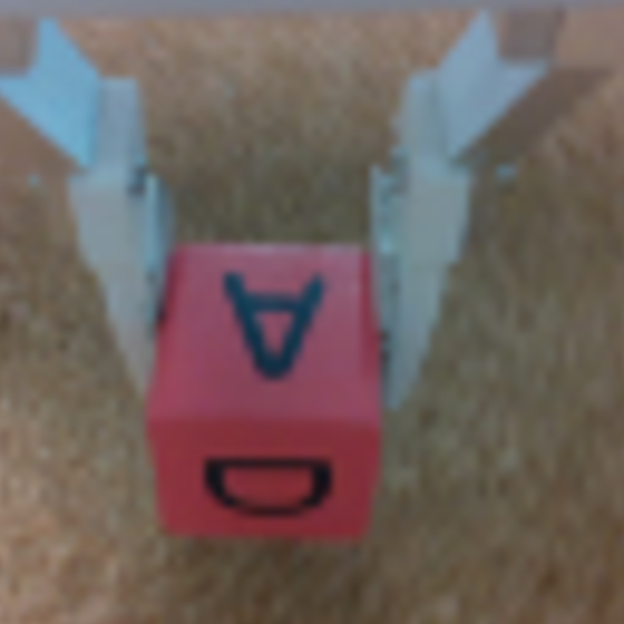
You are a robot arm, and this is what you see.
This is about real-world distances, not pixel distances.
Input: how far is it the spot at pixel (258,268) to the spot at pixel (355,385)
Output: 3.2 cm
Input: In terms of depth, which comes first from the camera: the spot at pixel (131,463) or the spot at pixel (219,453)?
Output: The spot at pixel (219,453)
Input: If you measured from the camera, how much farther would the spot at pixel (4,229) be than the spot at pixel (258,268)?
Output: 6.8 cm
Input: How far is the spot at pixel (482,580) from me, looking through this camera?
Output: 19.1 cm
